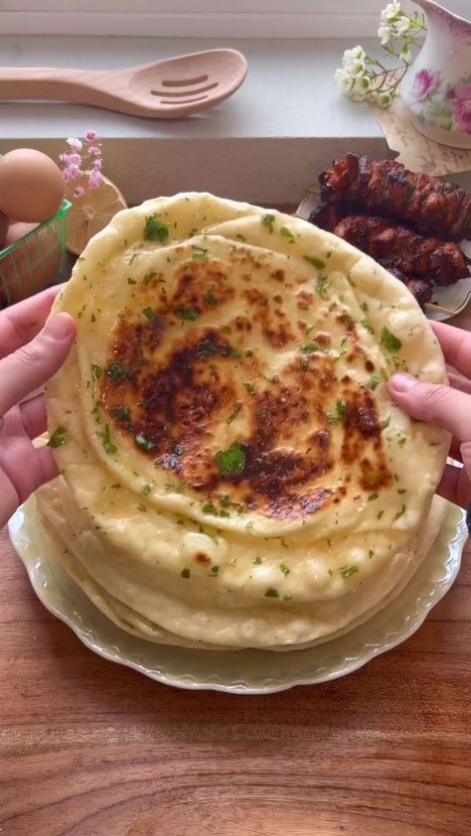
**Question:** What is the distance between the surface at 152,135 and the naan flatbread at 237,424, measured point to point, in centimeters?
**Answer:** 26.1 cm

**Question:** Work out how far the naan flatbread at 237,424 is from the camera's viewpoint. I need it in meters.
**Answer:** 0.628 m

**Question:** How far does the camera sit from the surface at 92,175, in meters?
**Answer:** 0.740 m

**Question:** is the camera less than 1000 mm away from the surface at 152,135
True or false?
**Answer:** True

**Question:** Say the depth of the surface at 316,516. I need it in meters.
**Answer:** 0.598 m

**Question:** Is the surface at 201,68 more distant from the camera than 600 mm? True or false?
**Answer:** True

